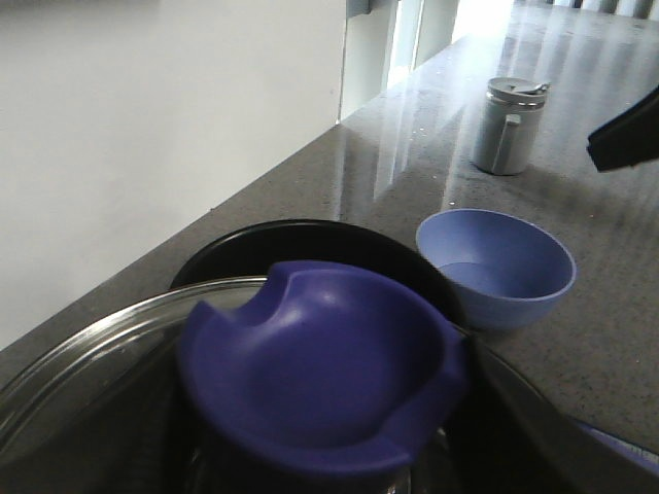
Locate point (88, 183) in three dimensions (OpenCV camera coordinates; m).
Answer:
(-0.209, -0.037, 0.442)

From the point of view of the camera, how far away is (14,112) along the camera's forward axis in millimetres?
365

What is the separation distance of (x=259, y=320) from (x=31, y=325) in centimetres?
41.4

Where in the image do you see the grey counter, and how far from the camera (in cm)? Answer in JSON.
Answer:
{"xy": [609, 308], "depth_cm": 53.3}

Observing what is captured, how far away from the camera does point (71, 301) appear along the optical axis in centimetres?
47.2

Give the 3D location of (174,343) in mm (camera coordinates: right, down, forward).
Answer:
(-31, 23, 101)

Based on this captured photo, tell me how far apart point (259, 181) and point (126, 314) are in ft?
1.59

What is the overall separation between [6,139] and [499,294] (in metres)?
0.46

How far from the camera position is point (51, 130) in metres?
0.40

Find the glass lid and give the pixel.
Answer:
(93, 349)

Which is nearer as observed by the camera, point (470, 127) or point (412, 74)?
point (470, 127)

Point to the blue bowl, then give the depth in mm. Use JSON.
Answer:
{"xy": [496, 265], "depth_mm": 554}

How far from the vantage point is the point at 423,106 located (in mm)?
982

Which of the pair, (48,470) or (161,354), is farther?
(161,354)

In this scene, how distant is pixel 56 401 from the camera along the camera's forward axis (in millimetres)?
184

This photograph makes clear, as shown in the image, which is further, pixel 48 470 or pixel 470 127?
pixel 470 127

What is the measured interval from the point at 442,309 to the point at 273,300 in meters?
0.19

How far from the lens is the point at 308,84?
743 millimetres

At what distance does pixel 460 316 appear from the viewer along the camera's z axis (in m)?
0.28

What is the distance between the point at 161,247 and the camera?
1.779 feet

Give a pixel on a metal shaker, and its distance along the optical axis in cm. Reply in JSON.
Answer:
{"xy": [509, 126], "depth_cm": 71.0}
